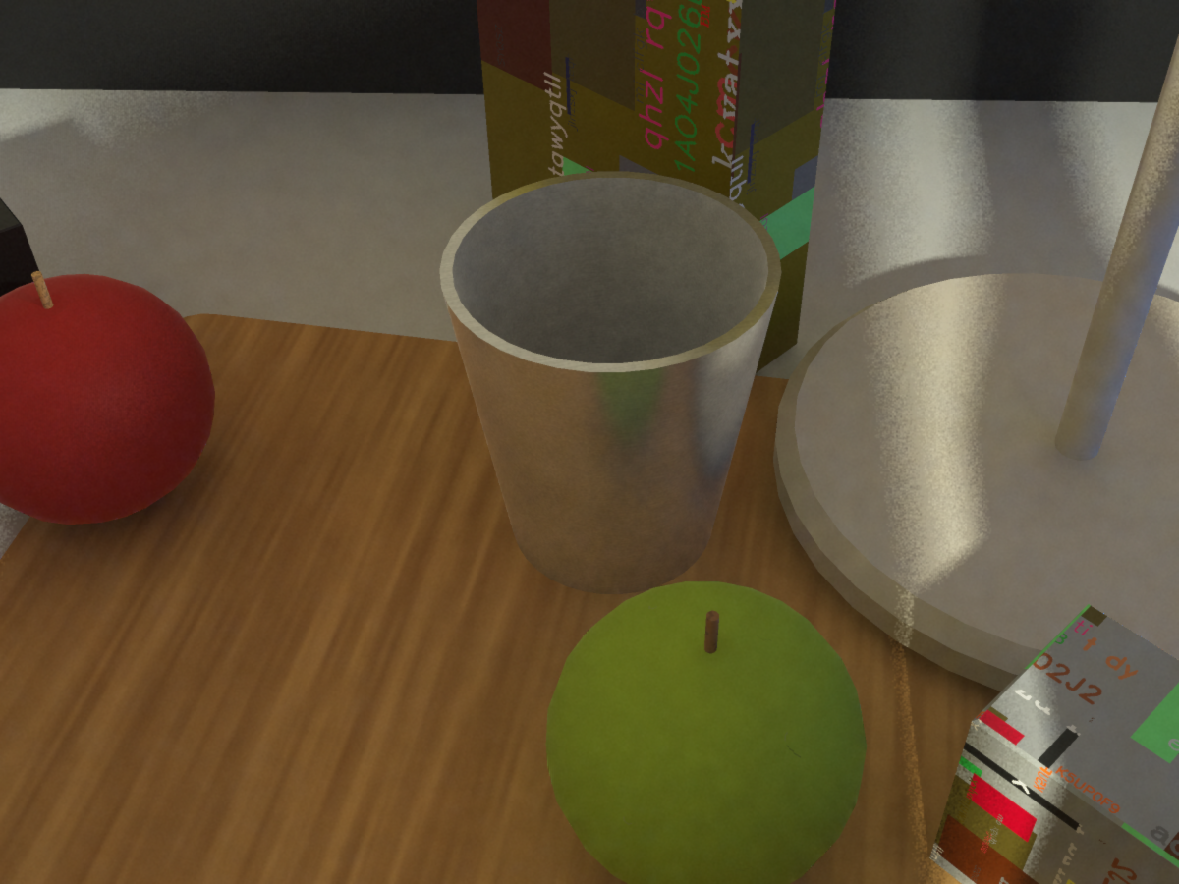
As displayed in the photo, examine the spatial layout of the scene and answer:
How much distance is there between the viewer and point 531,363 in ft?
0.943

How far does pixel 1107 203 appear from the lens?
48.5 cm

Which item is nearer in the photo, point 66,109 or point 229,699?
point 229,699

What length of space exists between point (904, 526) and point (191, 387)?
7.58 inches

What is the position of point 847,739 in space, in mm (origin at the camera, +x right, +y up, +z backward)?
(51, -59, -263)

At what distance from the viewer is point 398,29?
21.06 inches

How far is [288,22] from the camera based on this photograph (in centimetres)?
53.5

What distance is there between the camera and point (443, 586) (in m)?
0.356

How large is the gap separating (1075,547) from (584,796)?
153mm

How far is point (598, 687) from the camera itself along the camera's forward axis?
0.864 feet

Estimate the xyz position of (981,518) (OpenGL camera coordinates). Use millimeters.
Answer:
(102, -20, -346)

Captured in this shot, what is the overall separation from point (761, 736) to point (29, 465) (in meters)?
0.200

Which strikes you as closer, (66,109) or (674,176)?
(674,176)

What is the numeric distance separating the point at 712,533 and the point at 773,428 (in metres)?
0.048

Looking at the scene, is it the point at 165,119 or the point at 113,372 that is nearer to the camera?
the point at 113,372

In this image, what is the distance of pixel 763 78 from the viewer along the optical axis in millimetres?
341

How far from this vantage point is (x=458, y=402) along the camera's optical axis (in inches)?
16.15
